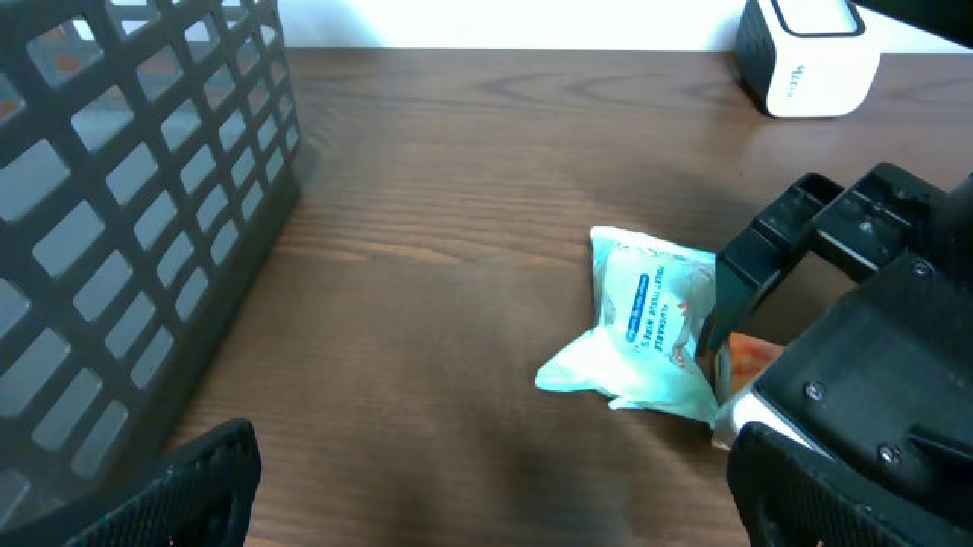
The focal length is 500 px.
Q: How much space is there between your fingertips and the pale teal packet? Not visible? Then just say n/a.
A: 15.6 cm
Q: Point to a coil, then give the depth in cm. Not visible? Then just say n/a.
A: n/a
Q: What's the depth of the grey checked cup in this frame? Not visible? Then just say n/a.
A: n/a
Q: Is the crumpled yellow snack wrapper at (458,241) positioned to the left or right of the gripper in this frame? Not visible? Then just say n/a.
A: n/a
